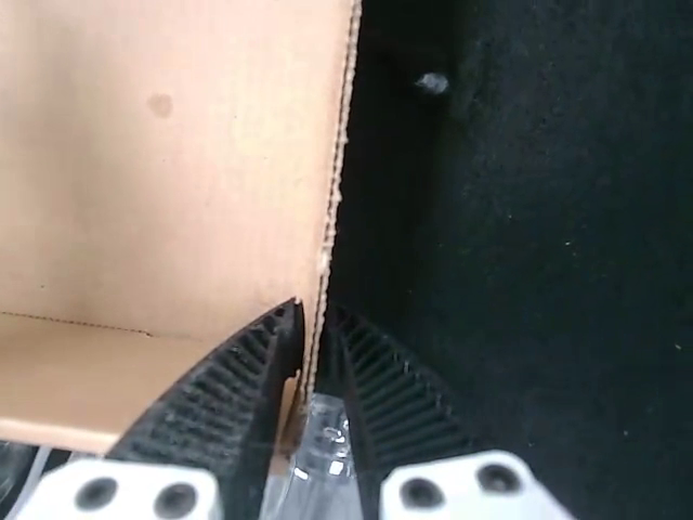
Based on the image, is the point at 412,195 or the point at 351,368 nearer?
the point at 351,368

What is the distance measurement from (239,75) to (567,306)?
112 mm

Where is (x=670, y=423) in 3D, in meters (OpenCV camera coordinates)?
(0.098, 0.050, 0.146)

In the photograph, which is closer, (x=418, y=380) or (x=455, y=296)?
(x=418, y=380)

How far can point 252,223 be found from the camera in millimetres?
136

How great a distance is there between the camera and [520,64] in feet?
0.44

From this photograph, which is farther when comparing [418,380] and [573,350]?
[573,350]

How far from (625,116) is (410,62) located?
0.06 metres

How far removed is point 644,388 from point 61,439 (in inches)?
6.08

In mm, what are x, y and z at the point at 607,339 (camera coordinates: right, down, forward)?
(77, 25, 143)

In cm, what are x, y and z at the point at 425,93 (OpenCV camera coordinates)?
(2.3, -4.4, 13.5)

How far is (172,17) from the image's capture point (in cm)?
13.3

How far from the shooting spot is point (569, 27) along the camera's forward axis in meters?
0.13

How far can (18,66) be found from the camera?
0.14m

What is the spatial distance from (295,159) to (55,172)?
7.0 cm

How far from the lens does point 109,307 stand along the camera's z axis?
0.466ft

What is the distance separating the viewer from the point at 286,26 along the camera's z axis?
0.424ft

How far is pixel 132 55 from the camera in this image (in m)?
0.14

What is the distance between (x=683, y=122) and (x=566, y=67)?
0.04 metres

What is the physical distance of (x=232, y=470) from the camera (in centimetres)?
8.0

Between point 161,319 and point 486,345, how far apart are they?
0.311ft
